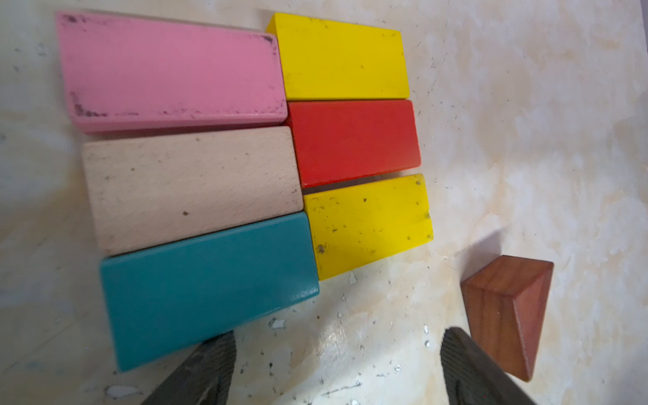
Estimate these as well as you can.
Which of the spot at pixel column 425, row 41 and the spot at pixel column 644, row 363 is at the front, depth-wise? The spot at pixel column 425, row 41.
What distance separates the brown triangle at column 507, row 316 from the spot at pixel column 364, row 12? About 15.9 cm.
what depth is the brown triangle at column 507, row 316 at About 13.9 cm.
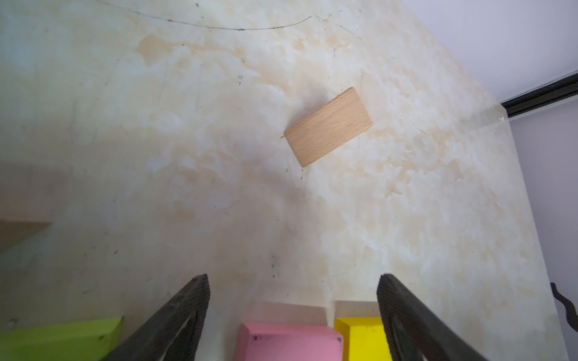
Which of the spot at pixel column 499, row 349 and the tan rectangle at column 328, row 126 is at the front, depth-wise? The tan rectangle at column 328, row 126.
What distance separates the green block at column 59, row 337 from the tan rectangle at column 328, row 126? About 15.4 cm.
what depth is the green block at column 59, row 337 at About 7.0 cm.
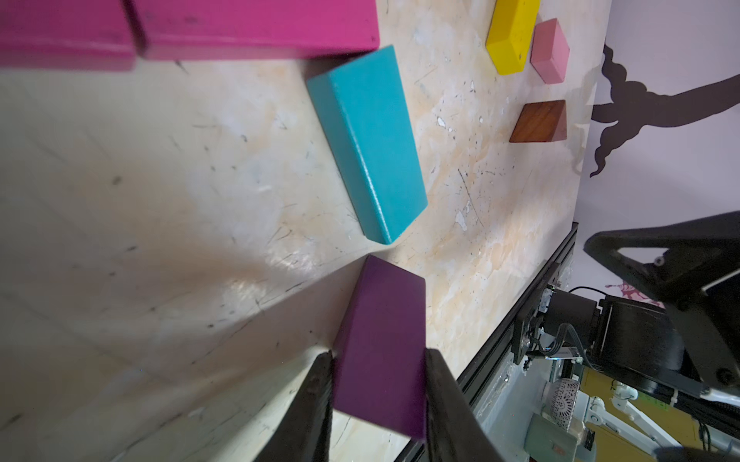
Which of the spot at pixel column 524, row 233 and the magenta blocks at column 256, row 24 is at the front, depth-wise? The magenta blocks at column 256, row 24.
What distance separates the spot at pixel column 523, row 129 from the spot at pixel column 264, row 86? About 21.2 cm.
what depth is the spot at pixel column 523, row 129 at About 21.3 cm.
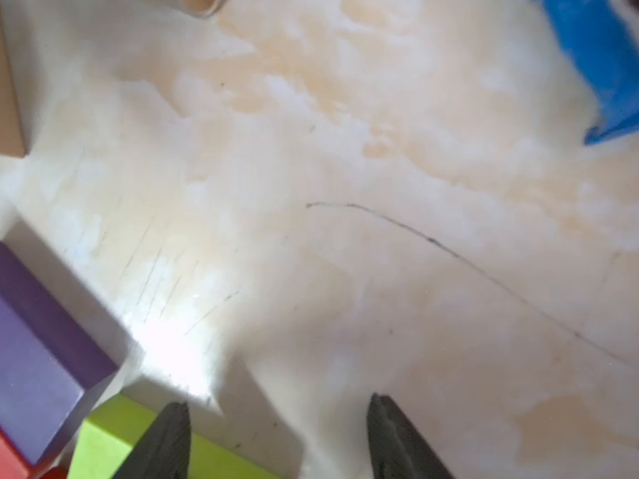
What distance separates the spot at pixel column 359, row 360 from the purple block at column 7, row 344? About 10.7 cm.
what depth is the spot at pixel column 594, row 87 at About 9.4 cm.
